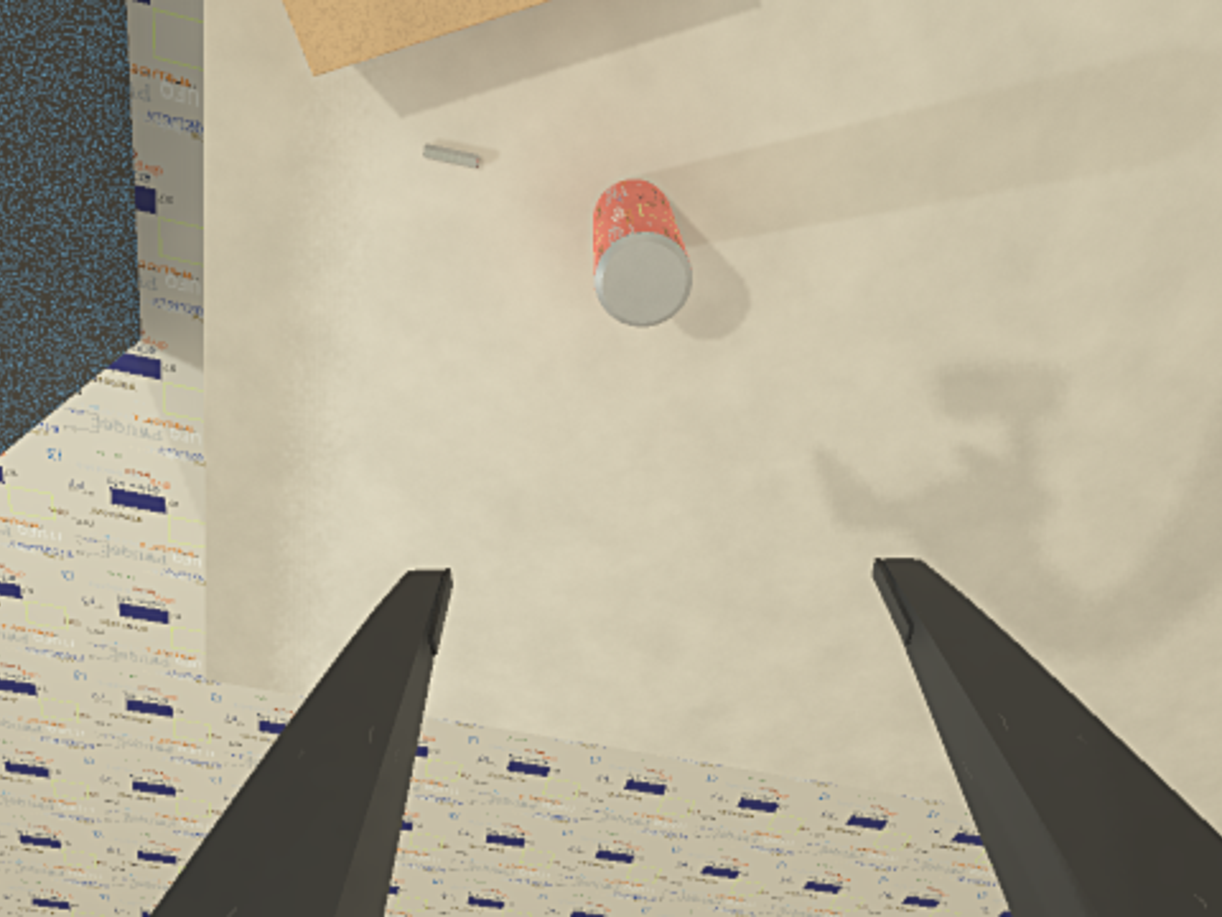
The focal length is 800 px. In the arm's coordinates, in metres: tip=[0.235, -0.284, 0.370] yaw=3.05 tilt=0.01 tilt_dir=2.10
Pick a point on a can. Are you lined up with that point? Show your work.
Can: at (640, 255)
Going straight down, the gripper lands at: (609, 147)
Gap right in the image ~ 0.013 m
Gap up in the image ~ -0.031 m
Image right, in the arm's axes = (cos(yaw), sin(yaw)) = (cos(3.05), sin(3.05)) = (-0.996, 0.091)
Image up, in the arm's axes = (-sin(yaw), cos(yaw)) = (-0.091, -0.996)
Move = gap right * image right + gap up * image up = 0.013 * (-0.996, 0.091) + (-0.031) * (-0.091, -0.996) = (-0.010, 0.032) m
New position = tip + move = (0.235, -0.284) + (-0.010, 0.032) = (0.225, -0.252) m
Length of the move = sqrt((-0.010)**2 + 0.032**2) = 0.034 m
Lined up (within 0.02 m)? 0.034 >= 0.02, so no
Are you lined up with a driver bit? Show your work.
Driver bit: at (451, 156)
Going straight down, the gripper lands at: (609, 147)
Gap right in the image ~ -0.101 m
Gap up in the image ~ 0.000 m
Image right, in the arm's axes = (cos(yaw), sin(yaw)) = (cos(3.05), sin(3.05)) = (-0.996, 0.091)
Image up, in the arm's axes = (-sin(yaw), cos(yaw)) = (-0.091, -0.996)
Move = gap right * image right + gap up * image up = -0.101 * (-0.996, 0.091) + 0.000 * (-0.091, -0.996) = (0.101, -0.009) m
New position = tip + move = (0.235, -0.284) + (0.101, -0.009) = (0.336, -0.293) m
Length of the move = sqrt(0.101**2 + (-0.009)**2) = 0.101 m
Lined up (within 0.02 m)? 0.101 >= 0.02, so no
